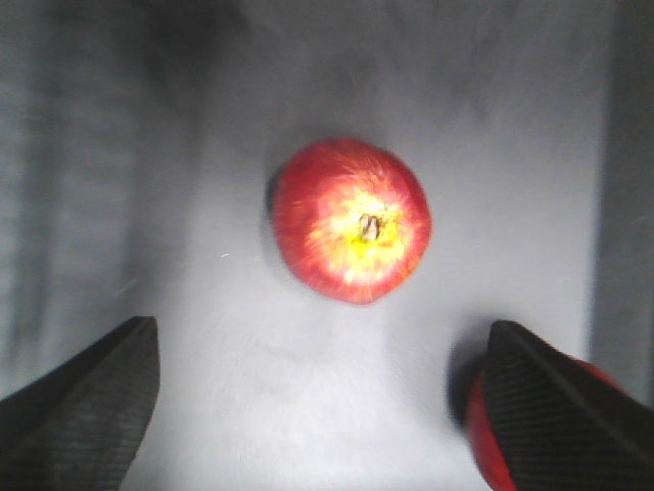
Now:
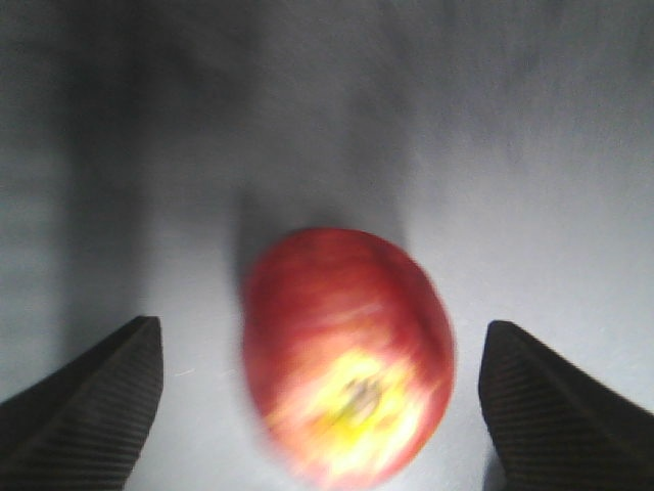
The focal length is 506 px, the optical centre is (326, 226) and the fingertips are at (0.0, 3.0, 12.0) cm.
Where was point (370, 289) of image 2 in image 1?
[375, 161]
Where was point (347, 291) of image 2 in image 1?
[359, 160]
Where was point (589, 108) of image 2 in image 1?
[535, 79]
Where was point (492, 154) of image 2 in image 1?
[462, 109]
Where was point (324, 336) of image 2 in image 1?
[344, 185]
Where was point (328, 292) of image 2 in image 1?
[346, 161]
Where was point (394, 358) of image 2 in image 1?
[391, 202]
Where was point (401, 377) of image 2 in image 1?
[395, 215]
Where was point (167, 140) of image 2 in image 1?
[224, 76]
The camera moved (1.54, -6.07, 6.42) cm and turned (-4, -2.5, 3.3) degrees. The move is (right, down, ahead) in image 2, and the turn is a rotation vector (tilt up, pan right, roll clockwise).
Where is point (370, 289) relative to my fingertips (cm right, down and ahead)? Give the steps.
In image 1: (375, 161)
Lens distortion: small
Without the rotation = (375, 161) rotated by (4, 2.5, -3.3) degrees = (393, 121)
Disparity in y = 121 - 289 = -168 px
Pixels from centre = 121 - 226 = -105 px
Depth = (focal length * move down - pixels from centre * move ahead) / disparity = (506 * (-6.07) - (-105) * 6.42) / (-168) = (-3071.42 - (-674.1)) / (-168) = -2397.32 / (-168) = 14.3 cm
Right of the camera = (x - centre x) * depth / focal length = (370 - 326) * 14.3 / 506 = 1.2 cm
Down from the camera = (y - centre y) * depth / focal length = (289 - 226) * 14.3 / 506 = 1.8 cm
Offset = (right, down, depth) - fingertips = (1.2, 1.8, 14.3) - (0.0, 3.0, 12.0) = (1.2, -1.2, 2.3) cm
If I closed now, would that point be between the fingertips? no
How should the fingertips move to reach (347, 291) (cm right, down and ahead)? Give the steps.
In image 1: (359, 160)
Lens distortion: small
Without the rotation = (359, 160) rotated by (4, 2.5, -3.3) degrees = (377, 121)
Disparity in y = 121 - 291 = -170 px
Pixels from centre = 121 - 226 = -105 px
Depth = (focal length * move down - pixels from centre * move ahead) / disparity = (506 * (-6.07) - (-105) * 6.42) / (-170) = (-3071.42 - (-674.1)) / (-170) = -2397.32 / (-170) = 14.1 cm
Right of the camera = (x - centre x) * depth / focal length = (347 - 326) * 14.1 / 506 = 0.6 cm
Down from the camera = (y - centre y) * depth / focal length = (291 - 226) * 14.1 / 506 = 1.8 cm
Offset = (right, down, depth) - fingertips = (0.6, 1.8, 14.1) - (0.0, 3.0, 12.0) = (0.6, -1.2, 2.1) cm
If I closed now, would that point be between the fingertips? no
